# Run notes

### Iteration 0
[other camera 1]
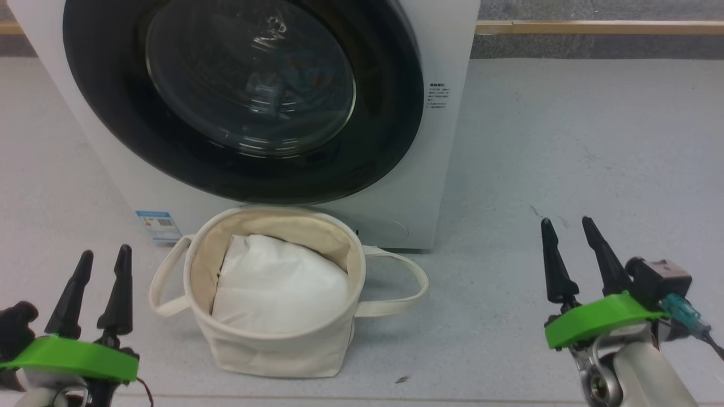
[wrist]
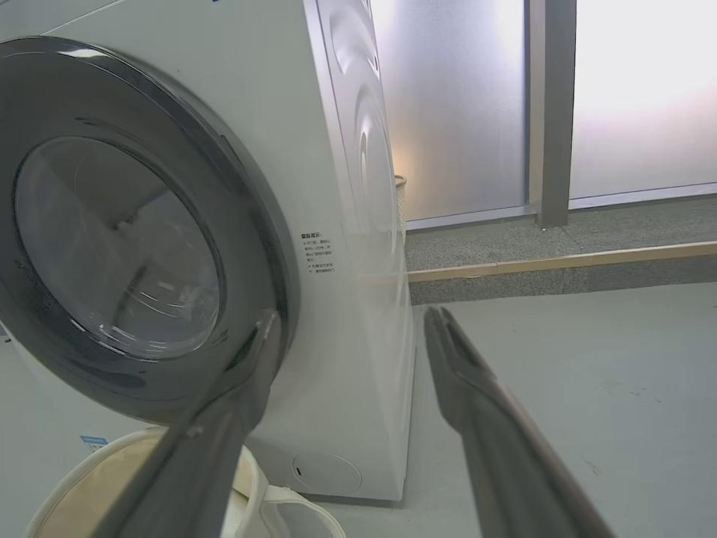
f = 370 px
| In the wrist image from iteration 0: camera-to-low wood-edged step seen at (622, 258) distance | 40 inches. |
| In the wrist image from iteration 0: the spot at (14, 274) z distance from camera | 20 inches. |

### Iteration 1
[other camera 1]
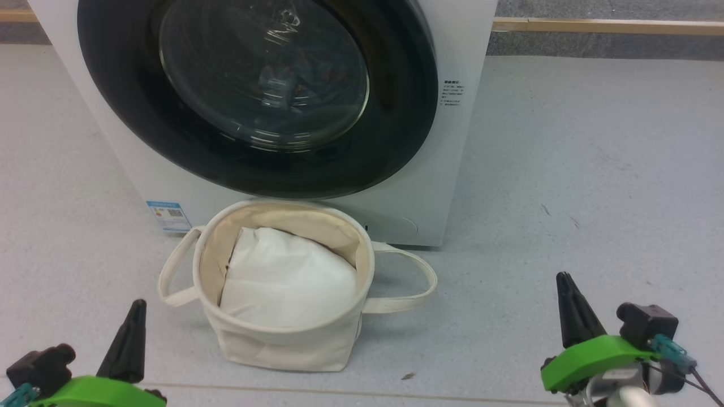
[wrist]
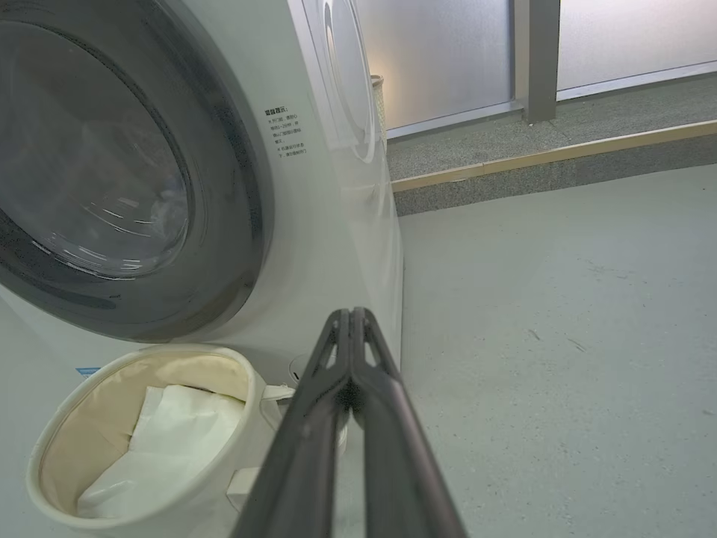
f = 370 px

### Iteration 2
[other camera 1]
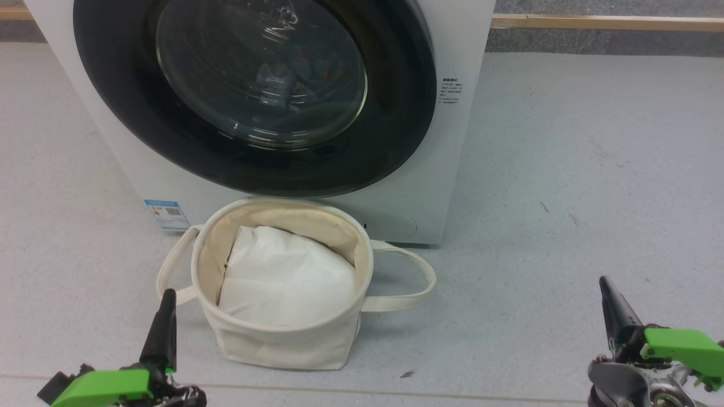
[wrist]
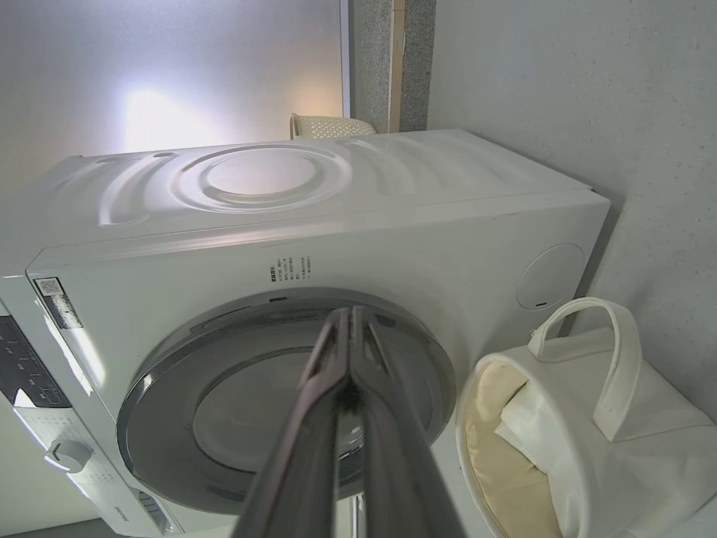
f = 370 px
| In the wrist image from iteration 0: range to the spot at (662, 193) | 47 inches. |
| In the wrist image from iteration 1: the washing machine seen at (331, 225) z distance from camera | 17 inches. |
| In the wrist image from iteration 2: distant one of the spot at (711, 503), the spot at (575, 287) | The spot at (575, 287). |
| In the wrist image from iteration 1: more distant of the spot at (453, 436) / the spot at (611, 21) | The spot at (611, 21). |
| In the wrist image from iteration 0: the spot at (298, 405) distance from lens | 20 inches. |
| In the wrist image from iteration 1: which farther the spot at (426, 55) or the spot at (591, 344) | The spot at (426, 55). |
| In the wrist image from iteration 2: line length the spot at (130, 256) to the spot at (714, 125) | 25 inches. |
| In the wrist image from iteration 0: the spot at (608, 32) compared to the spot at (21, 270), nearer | The spot at (21, 270). |
